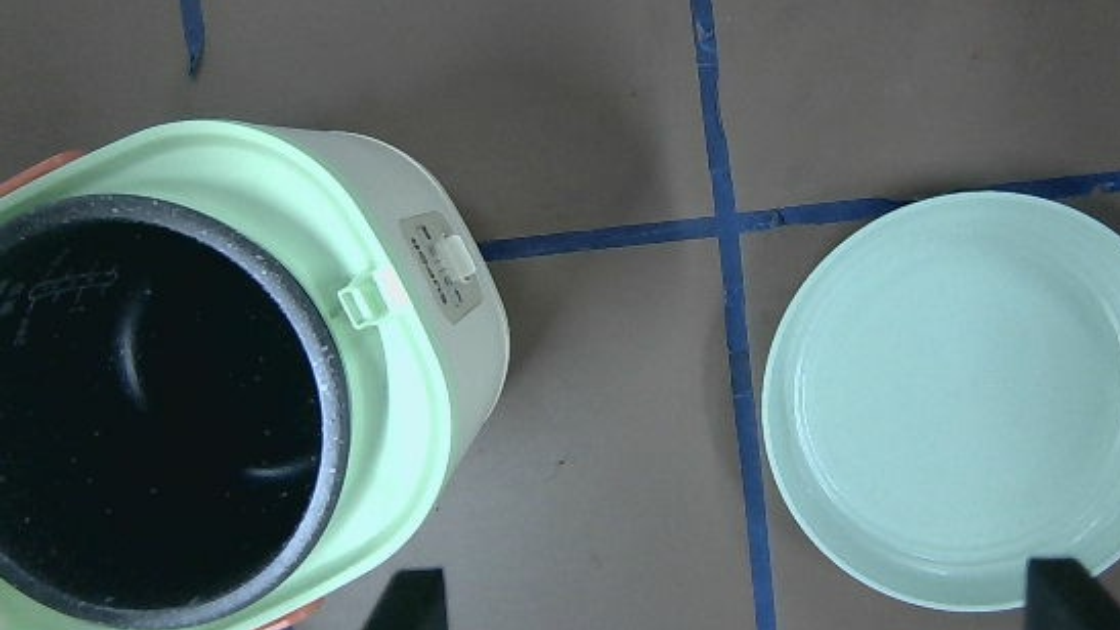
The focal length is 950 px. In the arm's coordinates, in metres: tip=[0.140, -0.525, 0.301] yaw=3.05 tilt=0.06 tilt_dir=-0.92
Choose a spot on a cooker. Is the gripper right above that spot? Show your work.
Cooker: pixel (226, 406)
Where the gripper would land: (713, 328)
Gap right in the image ≈ -0.212 m
Gap up in the image ≈ -0.021 m
Image right, in the arm's axes = (cos(yaw), sin(yaw)) = (cos(3.05), sin(3.05)) = (-0.996, 0.091)
Image up, in the arm's axes = (-sin(yaw), cos(yaw)) = (-0.091, -0.996)
Move = gap right * image right + gap up * image up = -0.212 * (-0.996, 0.091) + (-0.021) * (-0.091, -0.996) = (0.213, 0.002) m
Goal = tip + move = (0.140, -0.525) + (0.213, 0.002) = (0.353, -0.523) m
Length of the move = sqrt(0.213^2 + 0.002^2) = 0.213 m
Lined up (within 0.02 m)? 0.213 >= 0.02, so no
